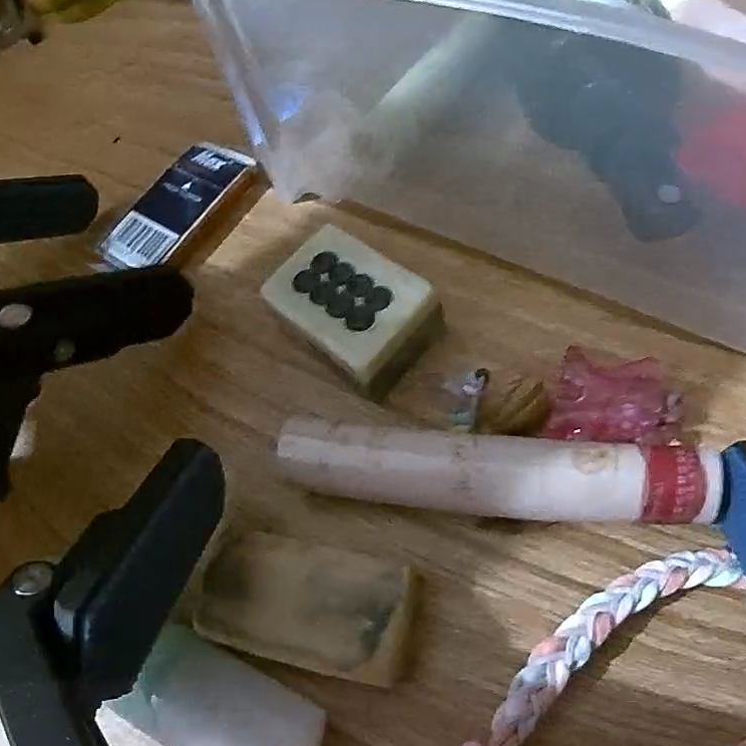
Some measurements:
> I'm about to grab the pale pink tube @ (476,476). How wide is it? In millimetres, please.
15 millimetres wide.
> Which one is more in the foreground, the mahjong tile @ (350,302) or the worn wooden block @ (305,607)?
Pretty sure it's the worn wooden block.
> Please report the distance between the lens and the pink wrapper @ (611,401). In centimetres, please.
Estimated at 12.4 centimetres.
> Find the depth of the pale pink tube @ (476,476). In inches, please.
4.2 inches.
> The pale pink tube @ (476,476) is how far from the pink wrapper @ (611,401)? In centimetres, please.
Close to 3.5 centimetres.
